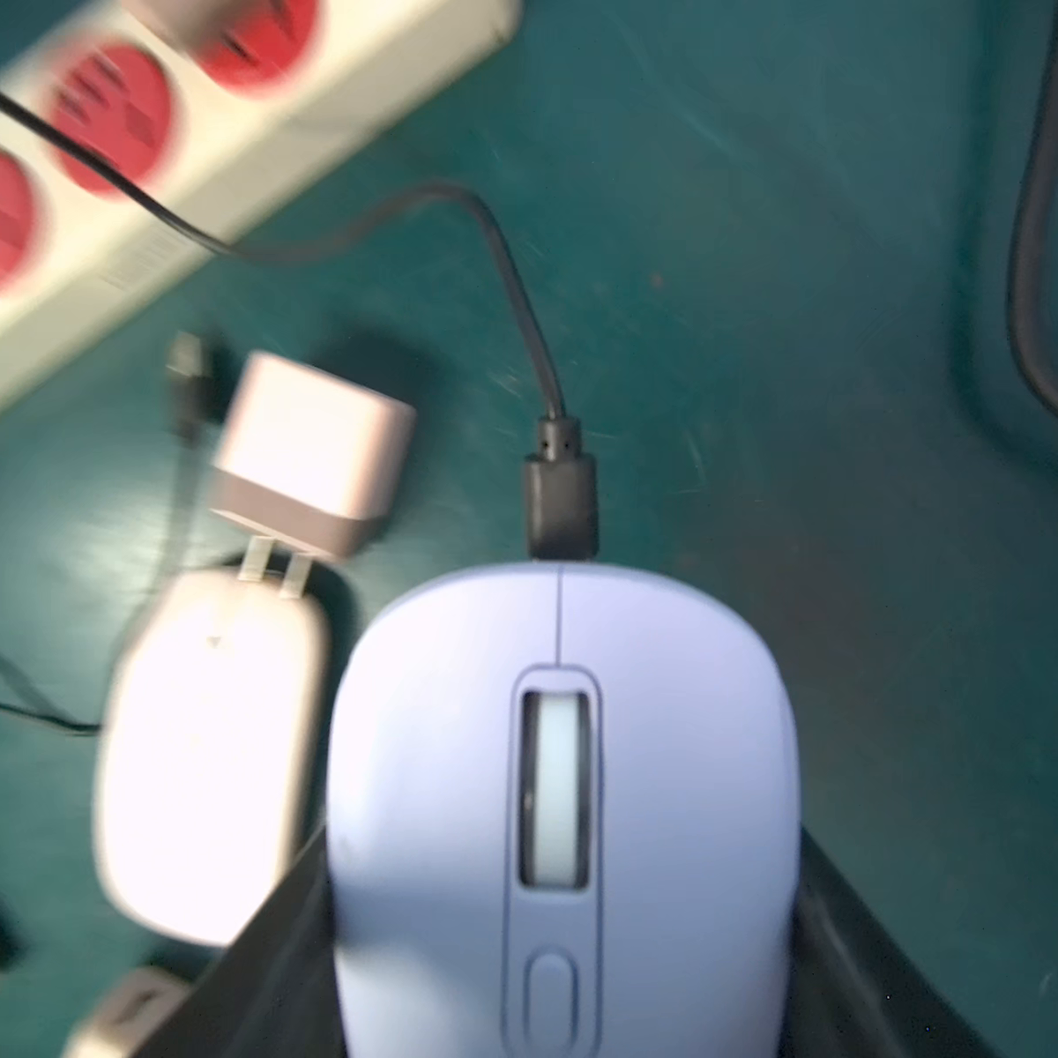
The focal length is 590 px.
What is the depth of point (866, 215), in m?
0.173
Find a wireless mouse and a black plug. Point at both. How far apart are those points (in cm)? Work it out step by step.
Wireless mouse: at (565, 740), depth ≈ 7.4 cm
Black plug: at (547, 494), depth ≈ 9.0 cm
Offset in the image plane ≈ 2.9 cm
Depth offset = 9.0 - 7.4 = 1.6 cm
Total distance = sqrt(offset in the image plane^2 + depth offset^2) = sqrt(2.9^2 + 1.6^2) = 3.3 cm
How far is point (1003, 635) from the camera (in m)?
0.178
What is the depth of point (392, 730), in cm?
7.5
